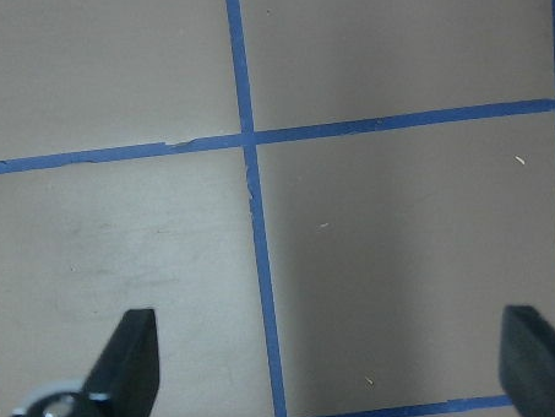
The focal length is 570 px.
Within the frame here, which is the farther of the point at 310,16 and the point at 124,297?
the point at 124,297

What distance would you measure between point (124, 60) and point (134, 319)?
328mm

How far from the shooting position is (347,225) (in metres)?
0.448

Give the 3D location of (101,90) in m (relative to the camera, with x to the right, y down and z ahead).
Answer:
(-0.132, -0.089, 0.429)

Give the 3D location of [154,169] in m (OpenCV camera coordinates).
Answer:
(-0.094, -0.030, 0.440)

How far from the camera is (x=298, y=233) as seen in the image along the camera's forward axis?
449mm

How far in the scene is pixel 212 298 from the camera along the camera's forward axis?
46.0cm

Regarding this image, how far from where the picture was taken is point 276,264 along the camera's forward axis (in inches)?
17.88

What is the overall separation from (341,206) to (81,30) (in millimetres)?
235

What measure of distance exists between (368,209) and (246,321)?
0.434 ft

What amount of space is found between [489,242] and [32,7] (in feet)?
1.277

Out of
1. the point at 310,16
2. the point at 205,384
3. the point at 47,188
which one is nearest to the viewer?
the point at 310,16

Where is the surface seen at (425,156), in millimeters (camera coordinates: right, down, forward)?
(114, -40, 437)

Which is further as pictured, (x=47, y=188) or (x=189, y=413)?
(x=189, y=413)

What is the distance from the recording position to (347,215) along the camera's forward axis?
1.464ft

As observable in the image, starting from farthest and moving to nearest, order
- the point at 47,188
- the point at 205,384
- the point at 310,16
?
1. the point at 205,384
2. the point at 47,188
3. the point at 310,16

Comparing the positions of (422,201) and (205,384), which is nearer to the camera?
(422,201)

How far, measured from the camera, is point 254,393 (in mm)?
476

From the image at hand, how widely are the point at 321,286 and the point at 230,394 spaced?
0.117 metres

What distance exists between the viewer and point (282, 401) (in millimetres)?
477

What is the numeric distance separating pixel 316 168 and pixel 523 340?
31.5 centimetres

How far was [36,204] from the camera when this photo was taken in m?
0.446

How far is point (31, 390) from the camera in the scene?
476 millimetres
